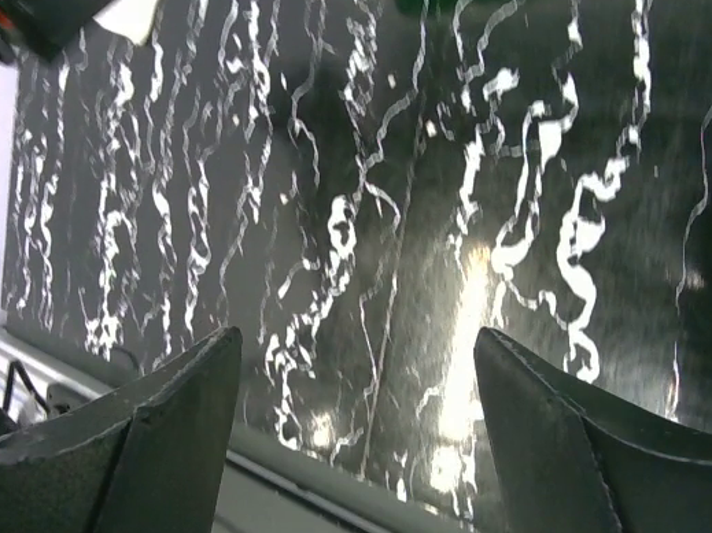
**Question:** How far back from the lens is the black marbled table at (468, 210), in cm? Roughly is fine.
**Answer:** 35 centimetres

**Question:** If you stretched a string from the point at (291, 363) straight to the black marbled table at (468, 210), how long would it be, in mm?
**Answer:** 189 millimetres

